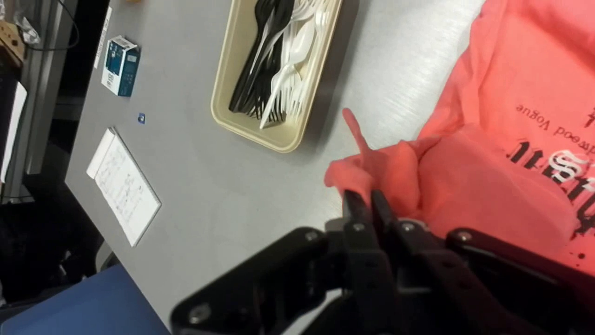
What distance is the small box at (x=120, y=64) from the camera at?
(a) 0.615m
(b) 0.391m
a
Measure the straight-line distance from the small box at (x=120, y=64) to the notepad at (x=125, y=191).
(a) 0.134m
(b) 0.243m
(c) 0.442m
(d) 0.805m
b
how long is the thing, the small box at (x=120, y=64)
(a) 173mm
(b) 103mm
b
